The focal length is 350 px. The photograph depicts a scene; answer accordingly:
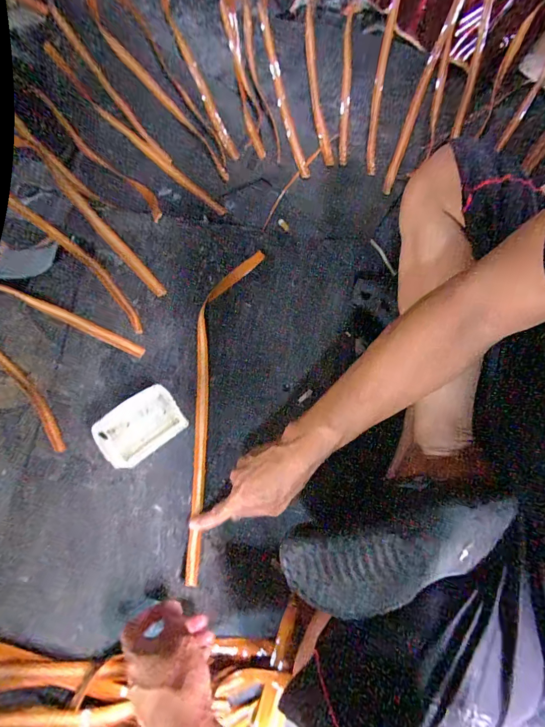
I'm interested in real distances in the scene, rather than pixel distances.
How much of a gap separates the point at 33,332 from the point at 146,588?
1.282 ft

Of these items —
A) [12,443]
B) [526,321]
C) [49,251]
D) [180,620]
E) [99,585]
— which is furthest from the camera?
[49,251]

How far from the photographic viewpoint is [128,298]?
1.698 ft

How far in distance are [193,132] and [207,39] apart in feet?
0.66

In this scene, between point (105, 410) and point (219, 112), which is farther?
point (219, 112)

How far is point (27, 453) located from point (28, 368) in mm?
120

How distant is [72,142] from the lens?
0.63 m

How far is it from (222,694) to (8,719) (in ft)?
0.72

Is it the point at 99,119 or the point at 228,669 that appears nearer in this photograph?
the point at 228,669

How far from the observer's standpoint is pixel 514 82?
655 millimetres

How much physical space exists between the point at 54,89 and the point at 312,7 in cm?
53.6

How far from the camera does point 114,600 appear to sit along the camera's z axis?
0.42 metres

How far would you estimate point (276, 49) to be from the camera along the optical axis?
71.4 cm

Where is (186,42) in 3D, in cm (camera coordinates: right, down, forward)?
(-16.7, -62.2, 68.0)

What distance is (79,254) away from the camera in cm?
54.9

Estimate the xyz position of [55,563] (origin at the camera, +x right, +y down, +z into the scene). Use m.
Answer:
(-0.265, 0.244, 0.429)

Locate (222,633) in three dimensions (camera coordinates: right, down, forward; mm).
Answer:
(-59, 320, 416)

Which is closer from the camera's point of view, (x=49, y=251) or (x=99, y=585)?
(x=99, y=585)

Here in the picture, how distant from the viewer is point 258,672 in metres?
0.40

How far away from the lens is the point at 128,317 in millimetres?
511

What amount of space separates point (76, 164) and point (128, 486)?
22.39 inches

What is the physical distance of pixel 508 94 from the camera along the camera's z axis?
2.148ft

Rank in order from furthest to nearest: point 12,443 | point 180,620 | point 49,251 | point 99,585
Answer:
point 49,251 → point 12,443 → point 99,585 → point 180,620
